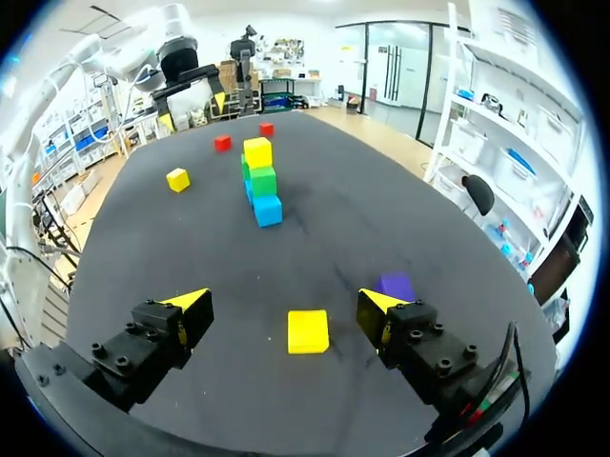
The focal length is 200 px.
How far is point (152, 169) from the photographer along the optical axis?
0.40 m

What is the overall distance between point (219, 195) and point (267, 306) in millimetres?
203

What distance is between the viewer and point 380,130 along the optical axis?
299.1cm

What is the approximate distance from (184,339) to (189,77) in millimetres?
402

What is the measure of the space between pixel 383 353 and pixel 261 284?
0.480ft

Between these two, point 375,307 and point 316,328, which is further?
point 316,328

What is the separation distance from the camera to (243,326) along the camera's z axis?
0.16 meters

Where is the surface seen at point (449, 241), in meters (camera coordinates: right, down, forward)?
(0.234, 0.029, 0.232)

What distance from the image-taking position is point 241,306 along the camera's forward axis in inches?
6.93

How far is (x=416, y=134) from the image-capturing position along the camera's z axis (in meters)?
2.87

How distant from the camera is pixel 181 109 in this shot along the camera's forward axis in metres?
3.14

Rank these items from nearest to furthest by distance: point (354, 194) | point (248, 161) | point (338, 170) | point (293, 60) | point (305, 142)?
point (248, 161), point (354, 194), point (338, 170), point (305, 142), point (293, 60)

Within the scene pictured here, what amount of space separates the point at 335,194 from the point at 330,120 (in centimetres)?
351.9

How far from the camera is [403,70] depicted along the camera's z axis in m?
2.44

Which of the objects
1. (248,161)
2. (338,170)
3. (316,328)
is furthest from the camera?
(338,170)

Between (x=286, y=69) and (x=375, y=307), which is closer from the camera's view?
(x=375, y=307)

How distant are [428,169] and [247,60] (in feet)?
7.48

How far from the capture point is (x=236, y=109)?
10.144 feet

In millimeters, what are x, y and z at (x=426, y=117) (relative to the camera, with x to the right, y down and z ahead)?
(2287, -1778, 2521)

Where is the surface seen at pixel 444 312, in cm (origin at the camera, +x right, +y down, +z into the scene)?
(16.7, 10.0, 15.6)

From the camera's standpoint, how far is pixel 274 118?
0.66 m

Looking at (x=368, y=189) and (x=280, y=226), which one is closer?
(x=280, y=226)

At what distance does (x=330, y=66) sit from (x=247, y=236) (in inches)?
206.46
